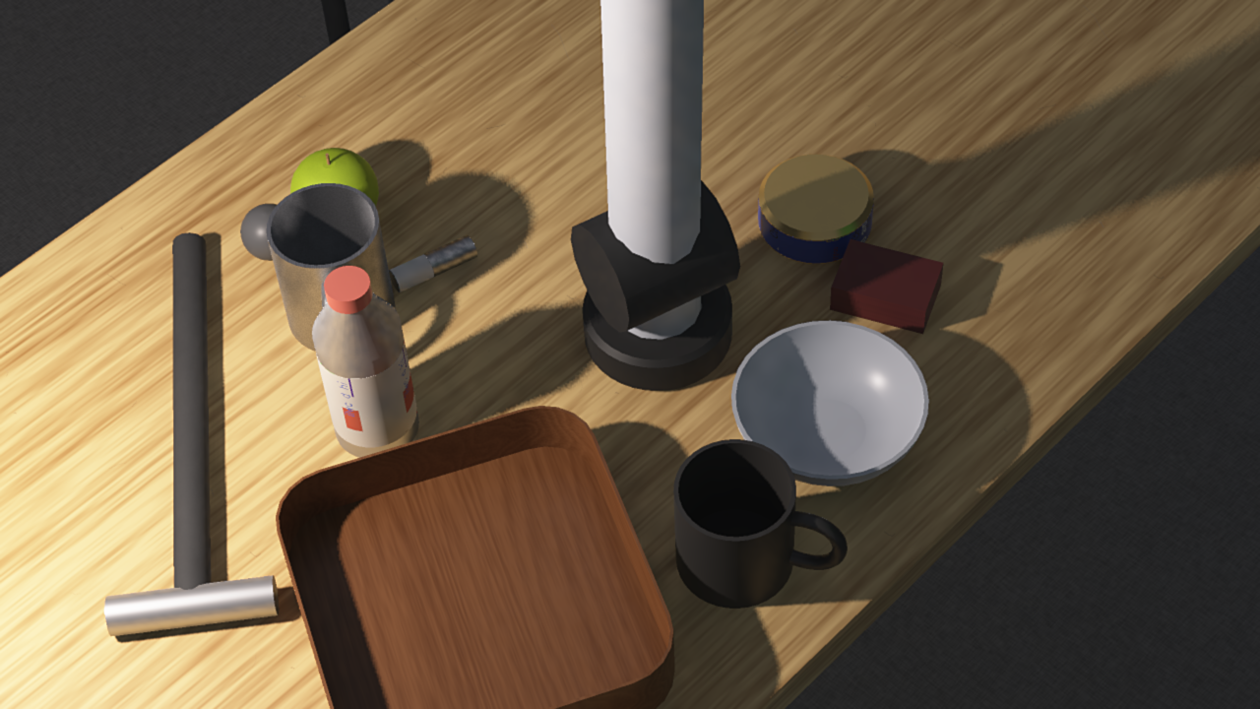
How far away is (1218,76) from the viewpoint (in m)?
1.78

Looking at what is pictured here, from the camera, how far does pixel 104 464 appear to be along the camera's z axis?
5.207ft

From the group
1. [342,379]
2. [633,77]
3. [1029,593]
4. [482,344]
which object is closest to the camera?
[633,77]

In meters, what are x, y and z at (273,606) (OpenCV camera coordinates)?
(-0.234, 0.165, 1.489)

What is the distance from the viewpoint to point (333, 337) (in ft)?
4.89

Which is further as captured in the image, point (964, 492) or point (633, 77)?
point (964, 492)

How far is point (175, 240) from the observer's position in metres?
1.68

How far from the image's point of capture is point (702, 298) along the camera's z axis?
1614 millimetres

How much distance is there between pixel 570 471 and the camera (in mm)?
1566

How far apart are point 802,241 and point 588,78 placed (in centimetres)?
25.7

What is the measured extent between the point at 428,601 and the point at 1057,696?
1.09 metres

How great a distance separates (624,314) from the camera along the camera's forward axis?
5.045 feet

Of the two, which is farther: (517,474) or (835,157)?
(835,157)

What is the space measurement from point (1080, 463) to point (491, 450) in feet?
3.90

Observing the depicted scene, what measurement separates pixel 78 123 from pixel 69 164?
2.87 inches

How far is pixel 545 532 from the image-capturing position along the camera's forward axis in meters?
1.54

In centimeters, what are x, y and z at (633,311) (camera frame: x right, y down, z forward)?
(0.2, -2.9, 153.1)
